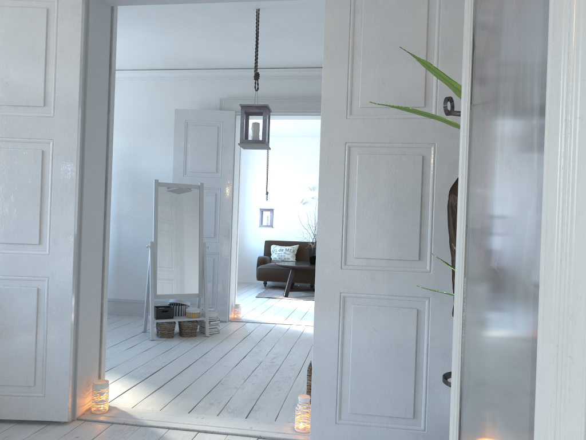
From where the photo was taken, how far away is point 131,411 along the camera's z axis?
2.84m

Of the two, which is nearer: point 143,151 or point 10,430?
point 10,430

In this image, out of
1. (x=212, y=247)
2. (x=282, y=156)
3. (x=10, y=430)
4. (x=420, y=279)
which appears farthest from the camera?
(x=282, y=156)

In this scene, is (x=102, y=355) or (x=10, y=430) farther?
(x=102, y=355)

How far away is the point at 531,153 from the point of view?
2.67m

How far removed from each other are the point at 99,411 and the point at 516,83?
9.50 ft

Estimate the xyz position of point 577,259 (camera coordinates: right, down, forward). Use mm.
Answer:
(204, 21, 364)

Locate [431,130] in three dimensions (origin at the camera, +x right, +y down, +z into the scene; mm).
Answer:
(645, -461, 2367)

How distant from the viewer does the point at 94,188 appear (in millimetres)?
2824

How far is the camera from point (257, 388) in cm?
336

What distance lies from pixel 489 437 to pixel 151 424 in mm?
1721

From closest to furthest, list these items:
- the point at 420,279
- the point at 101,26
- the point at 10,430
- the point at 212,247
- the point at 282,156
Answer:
the point at 420,279 < the point at 10,430 < the point at 101,26 < the point at 212,247 < the point at 282,156

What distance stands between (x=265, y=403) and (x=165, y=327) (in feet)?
6.42

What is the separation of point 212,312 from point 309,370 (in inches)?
88.7

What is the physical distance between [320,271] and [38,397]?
1.62 meters

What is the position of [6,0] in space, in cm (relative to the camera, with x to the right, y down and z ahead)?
(-149, -119, 265)

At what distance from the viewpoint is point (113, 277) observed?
233 inches

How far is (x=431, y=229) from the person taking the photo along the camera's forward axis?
2.37 metres

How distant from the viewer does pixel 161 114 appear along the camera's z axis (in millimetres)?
5848

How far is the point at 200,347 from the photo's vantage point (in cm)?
444

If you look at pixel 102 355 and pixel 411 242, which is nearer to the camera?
pixel 411 242

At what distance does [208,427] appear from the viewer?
2667mm

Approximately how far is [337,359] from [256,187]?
24.6 feet
